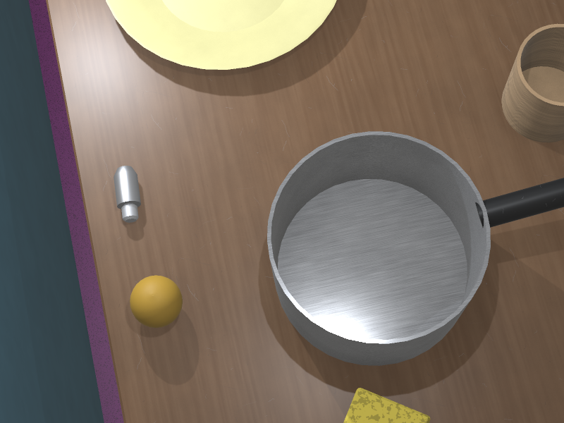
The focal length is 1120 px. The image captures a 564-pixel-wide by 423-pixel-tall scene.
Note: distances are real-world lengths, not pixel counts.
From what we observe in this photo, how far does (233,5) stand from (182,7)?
4.6 cm

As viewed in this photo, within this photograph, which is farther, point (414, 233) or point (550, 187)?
point (414, 233)

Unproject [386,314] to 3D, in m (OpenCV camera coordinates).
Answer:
(0.086, 0.085, 0.927)

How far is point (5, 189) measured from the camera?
1409 millimetres

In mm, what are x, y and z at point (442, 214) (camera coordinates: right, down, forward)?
(136, 3, 954)

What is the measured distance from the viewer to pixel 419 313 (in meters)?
0.926

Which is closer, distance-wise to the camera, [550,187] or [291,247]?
[550,187]

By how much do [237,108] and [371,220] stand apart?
15.8 centimetres

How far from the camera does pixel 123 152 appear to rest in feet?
3.226

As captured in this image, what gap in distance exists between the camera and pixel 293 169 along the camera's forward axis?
87.3 cm

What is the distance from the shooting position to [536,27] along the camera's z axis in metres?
1.014

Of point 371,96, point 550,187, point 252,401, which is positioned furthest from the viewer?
point 371,96

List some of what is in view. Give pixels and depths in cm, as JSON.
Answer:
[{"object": "pot", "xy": [384, 244], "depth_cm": 94.6}]

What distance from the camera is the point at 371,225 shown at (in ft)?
3.123

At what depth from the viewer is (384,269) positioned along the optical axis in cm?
93.9

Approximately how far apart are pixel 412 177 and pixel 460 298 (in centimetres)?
10.8

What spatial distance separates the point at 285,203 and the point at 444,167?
0.425 feet

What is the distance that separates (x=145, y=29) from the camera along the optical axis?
39.44 inches
